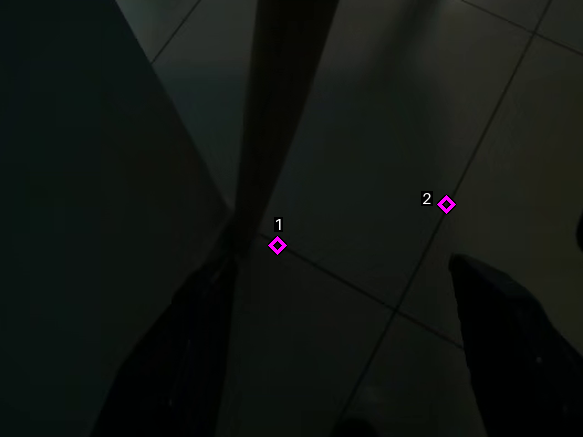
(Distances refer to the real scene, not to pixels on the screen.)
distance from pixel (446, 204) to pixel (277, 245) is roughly 0.294 m
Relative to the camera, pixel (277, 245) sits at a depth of 0.725 m.
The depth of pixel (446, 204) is 0.740 m.
